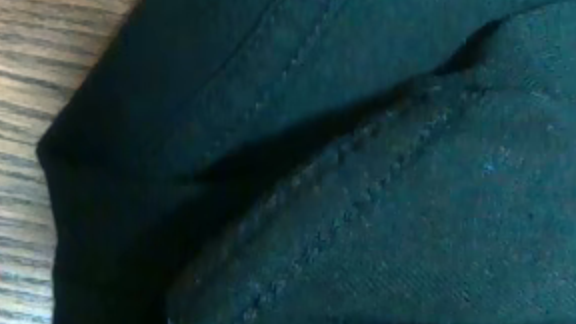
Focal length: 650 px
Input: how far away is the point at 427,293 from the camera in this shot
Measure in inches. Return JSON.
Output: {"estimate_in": 5.0}
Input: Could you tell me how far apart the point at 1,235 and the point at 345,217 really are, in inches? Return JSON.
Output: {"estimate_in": 2.5}
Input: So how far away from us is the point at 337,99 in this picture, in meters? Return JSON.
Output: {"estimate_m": 0.123}
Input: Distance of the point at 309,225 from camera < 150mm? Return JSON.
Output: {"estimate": true}
